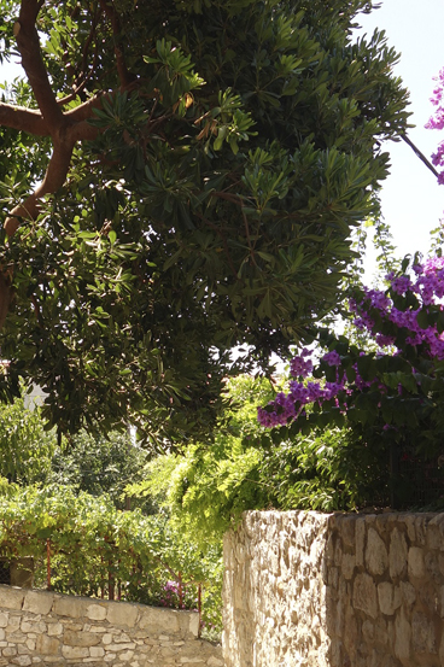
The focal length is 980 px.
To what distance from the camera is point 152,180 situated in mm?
4215

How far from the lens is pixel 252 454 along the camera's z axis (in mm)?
8642

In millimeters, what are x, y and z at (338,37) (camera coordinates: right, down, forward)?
(608, -1562, 5436)

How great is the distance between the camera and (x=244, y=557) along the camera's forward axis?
8753mm

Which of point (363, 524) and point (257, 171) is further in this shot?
point (363, 524)

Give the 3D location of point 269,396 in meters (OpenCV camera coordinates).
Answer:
(0.31, 0.42, 6.53)

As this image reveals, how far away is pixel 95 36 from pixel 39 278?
1.85m

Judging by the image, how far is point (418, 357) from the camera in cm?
443

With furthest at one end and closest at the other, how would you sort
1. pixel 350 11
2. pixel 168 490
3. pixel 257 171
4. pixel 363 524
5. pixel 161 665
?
pixel 161 665, pixel 168 490, pixel 350 11, pixel 363 524, pixel 257 171

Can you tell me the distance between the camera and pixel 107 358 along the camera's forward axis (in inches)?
204

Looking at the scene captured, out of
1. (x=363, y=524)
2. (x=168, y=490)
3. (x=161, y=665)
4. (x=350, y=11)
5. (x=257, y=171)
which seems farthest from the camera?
(x=161, y=665)

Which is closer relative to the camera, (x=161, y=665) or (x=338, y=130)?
(x=338, y=130)

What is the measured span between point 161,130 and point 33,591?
37.8 ft

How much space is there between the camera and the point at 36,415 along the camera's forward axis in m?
12.5

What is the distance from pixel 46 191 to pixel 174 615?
10750 millimetres

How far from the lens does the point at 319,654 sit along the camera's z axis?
5876 millimetres

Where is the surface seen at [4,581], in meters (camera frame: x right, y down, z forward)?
(-3.54, 4.05, 15.52)

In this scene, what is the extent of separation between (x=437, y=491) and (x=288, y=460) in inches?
114

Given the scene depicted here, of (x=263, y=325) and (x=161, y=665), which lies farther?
(x=161, y=665)

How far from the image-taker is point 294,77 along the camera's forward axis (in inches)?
185

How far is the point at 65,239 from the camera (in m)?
5.17

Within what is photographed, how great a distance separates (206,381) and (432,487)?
71.9 inches

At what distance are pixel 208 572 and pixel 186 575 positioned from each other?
1.44ft
